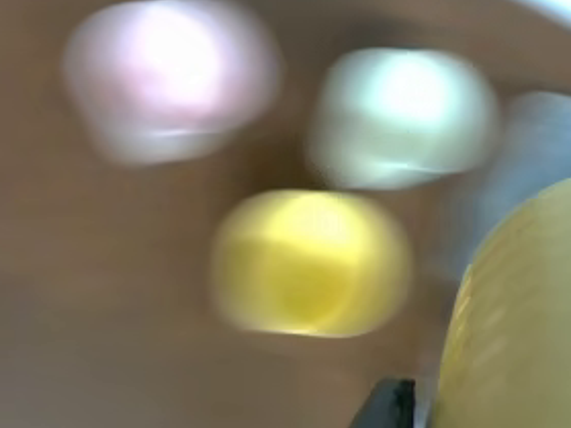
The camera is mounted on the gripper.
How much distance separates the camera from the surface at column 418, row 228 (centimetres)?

48.1cm

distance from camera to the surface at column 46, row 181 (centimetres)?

42.9cm

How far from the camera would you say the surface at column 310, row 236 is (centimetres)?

37.7cm

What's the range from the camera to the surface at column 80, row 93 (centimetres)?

44.8cm

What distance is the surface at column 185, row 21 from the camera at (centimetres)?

41.1cm

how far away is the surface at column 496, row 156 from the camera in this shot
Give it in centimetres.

51.6cm

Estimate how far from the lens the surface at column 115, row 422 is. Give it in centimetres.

40.1cm

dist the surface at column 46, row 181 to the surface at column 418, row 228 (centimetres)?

24.5cm

